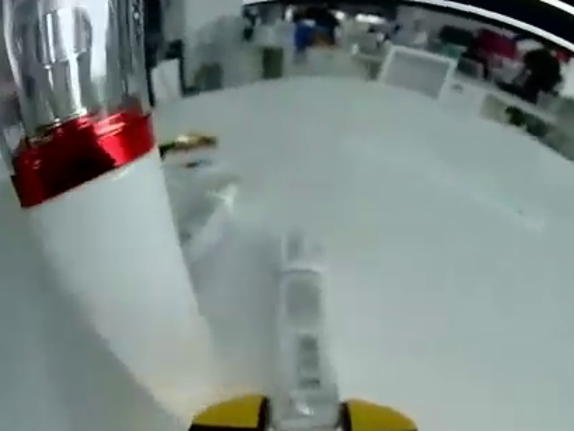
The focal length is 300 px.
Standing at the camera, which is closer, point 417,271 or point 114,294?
point 114,294

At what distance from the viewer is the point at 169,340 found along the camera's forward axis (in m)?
0.09

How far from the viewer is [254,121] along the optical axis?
1.531ft

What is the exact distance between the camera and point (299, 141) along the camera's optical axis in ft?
1.28

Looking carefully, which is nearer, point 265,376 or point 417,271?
point 265,376

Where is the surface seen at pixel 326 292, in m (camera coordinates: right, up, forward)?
(0.024, -0.048, 0.180)

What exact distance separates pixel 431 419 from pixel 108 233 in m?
0.16

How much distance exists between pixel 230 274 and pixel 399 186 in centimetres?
20.0

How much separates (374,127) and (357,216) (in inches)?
10.74

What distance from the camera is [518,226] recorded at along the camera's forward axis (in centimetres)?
24.7

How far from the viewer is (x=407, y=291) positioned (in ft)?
0.59

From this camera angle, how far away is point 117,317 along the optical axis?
0.07m

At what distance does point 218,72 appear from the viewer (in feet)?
11.45

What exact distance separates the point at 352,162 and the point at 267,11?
156.77 inches

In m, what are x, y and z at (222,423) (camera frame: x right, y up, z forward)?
(-0.022, -0.064, 0.076)

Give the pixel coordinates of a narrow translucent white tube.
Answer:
[295, 319]

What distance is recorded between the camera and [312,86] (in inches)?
29.70

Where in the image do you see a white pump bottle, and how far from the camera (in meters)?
(107, 261), 0.063 meters

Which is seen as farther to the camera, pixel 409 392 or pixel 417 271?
pixel 417 271
